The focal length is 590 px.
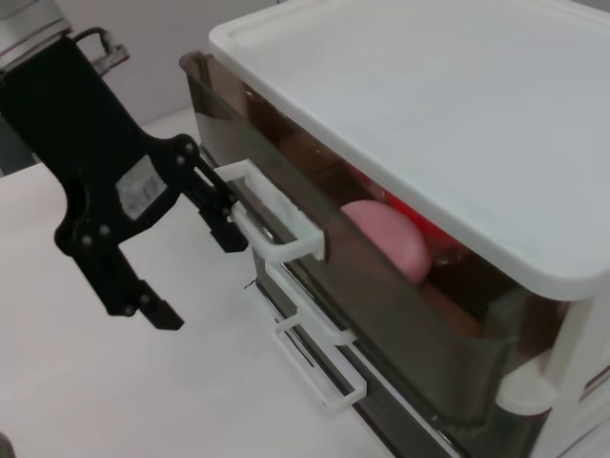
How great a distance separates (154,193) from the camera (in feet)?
1.149

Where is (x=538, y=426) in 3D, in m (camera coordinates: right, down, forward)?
(0.135, 0.110, 0.324)

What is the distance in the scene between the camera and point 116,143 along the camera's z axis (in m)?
0.326

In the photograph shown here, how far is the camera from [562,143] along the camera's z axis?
12.57 inches

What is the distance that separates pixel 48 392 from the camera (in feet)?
1.862

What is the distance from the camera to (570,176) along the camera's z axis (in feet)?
0.983

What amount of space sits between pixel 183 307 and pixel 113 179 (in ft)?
1.053

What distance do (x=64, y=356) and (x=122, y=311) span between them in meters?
0.285

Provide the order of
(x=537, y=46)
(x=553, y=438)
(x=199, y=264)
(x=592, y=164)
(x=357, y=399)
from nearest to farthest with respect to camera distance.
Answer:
(x=592, y=164)
(x=553, y=438)
(x=537, y=46)
(x=357, y=399)
(x=199, y=264)

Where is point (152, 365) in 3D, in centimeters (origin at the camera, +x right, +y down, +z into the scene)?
(-13.4, 13.9, 57.9)

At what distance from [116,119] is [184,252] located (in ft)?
1.261

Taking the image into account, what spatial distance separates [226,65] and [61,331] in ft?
1.147

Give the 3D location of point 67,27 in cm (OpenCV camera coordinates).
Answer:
(-11.0, -9.7, 29.7)

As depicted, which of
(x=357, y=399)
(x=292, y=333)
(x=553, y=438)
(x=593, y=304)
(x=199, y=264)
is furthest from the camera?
(x=199, y=264)

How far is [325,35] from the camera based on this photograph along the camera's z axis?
44.4cm

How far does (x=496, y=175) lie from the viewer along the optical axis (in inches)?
12.02

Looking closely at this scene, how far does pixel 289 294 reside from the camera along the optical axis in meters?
0.473

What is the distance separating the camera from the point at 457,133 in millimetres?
336

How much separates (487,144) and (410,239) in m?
0.067

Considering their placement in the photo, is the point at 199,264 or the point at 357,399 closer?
the point at 357,399

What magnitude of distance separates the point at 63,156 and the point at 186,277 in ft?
1.205

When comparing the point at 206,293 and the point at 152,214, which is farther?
the point at 206,293

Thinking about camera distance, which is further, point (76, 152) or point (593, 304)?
point (76, 152)
